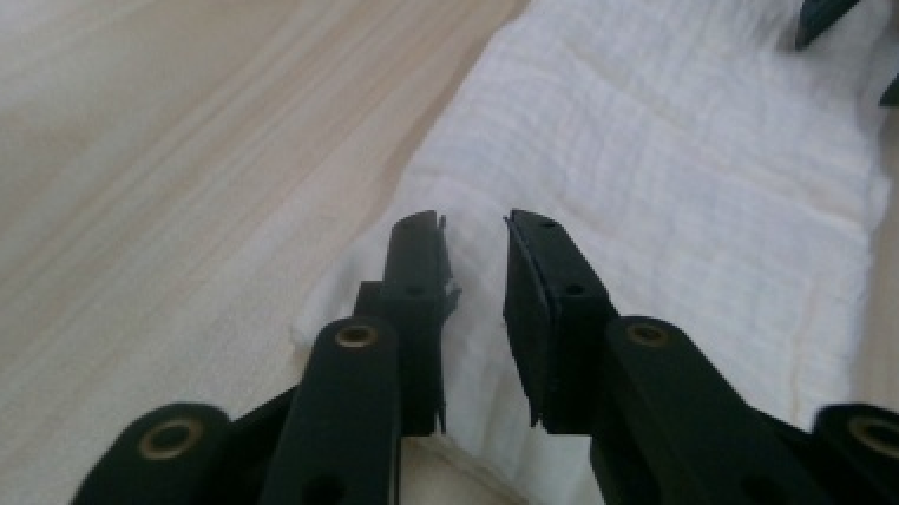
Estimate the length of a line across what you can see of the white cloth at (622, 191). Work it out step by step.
Actual size ≈ 15.0 cm
Edges: (463, 84), (855, 349)
Apparent size = √((855 - 463)² + (349 - 84)²) = 473 px
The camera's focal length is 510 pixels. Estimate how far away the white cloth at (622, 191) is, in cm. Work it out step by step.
Distance from the camera = focal length × actual size / apparent size = 510 × 15.0 / 473 = 16.2 cm
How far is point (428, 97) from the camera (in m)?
0.165
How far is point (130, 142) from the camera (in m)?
0.134
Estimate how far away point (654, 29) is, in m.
0.202
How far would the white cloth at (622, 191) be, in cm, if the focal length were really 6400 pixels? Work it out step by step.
Distance from the camera = focal length × actual size / apparent size = 6400 × 15.0 / 473 = 203.0 cm
